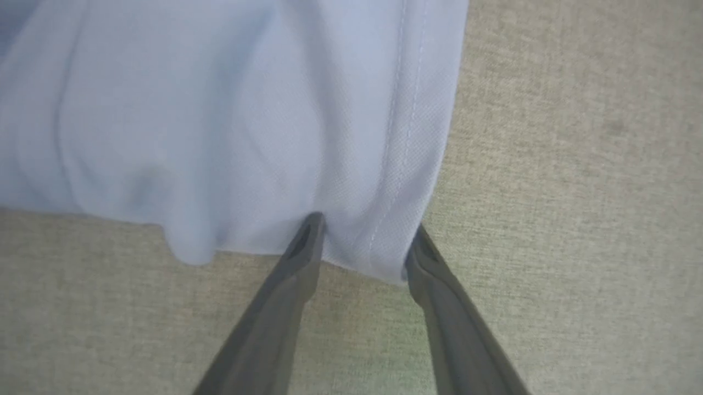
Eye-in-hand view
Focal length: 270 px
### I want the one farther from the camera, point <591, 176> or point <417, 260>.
That's point <591, 176>.

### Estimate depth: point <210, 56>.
It's about 84 mm away.

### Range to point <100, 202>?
Depth: 84 mm.

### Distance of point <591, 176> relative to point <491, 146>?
Best guess: 46 mm.

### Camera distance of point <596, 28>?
It's about 100 mm away.

